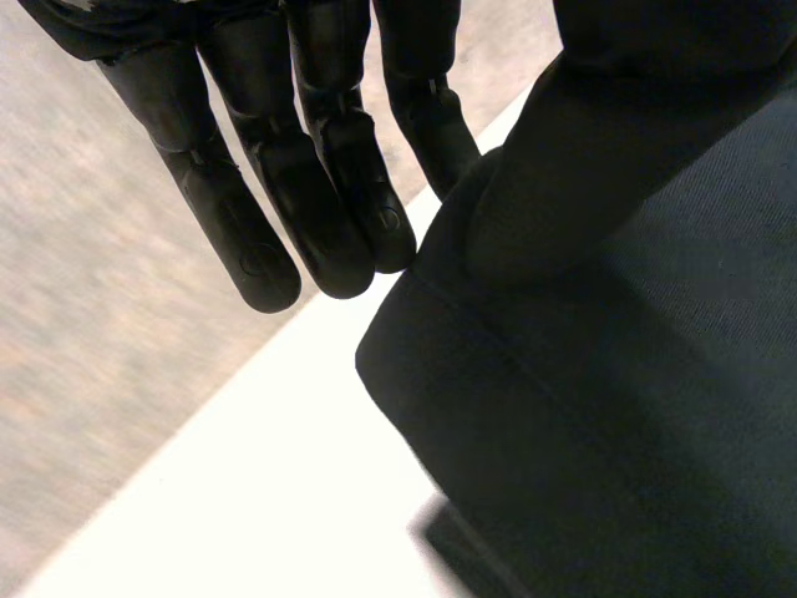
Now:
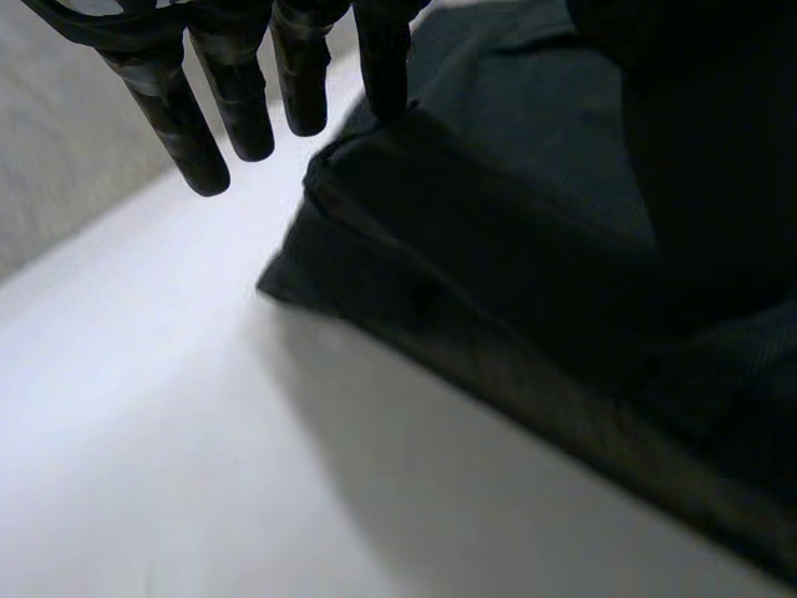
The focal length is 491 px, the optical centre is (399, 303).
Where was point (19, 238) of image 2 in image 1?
[171, 409]
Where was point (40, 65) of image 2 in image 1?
[183, 261]
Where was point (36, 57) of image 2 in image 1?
[180, 256]
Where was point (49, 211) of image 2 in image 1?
[193, 380]
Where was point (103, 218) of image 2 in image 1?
[238, 378]
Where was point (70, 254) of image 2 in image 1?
[225, 420]
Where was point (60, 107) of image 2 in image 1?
[198, 291]
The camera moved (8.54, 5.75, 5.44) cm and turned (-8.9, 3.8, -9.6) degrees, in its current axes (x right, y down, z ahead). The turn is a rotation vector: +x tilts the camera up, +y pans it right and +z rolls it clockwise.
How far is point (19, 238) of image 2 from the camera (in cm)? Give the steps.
Same point in image 1: (171, 409)
Lens distortion: small
Corrected for the turn = (171, 409) rotated by (8.9, -3.8, 9.6) degrees = (126, 291)
Shift in x = 126 - 19 = 107 px
Pixels from centre = 126 - 399 = -273 px
Depth = (focal length * move right - pixels from centre * move ahead) / shift = (491 * 8.54 - (-273) * 5.44) / 107 = (4193.14 - (-1485.12)) / 107 = 5678.26 / 107 = 53.1 cm
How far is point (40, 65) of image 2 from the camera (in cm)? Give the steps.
Same point in image 1: (183, 261)
Lens distortion: small
Corrected for the turn = (183, 261) rotated by (8.9, -3.8, 9.6) degrees = (153, 139)
Shift in x = 153 - 40 = 113 px
Pixels from centre = 153 - 399 = -246 px
Depth = (focal length * move right - pixels from centre * move ahead) / shift = (491 * 8.54 - (-246) * 5.44) / 113 = (4193.14 - (-1338.24)) / 113 = 5531.38 / 113 = 49.0 cm
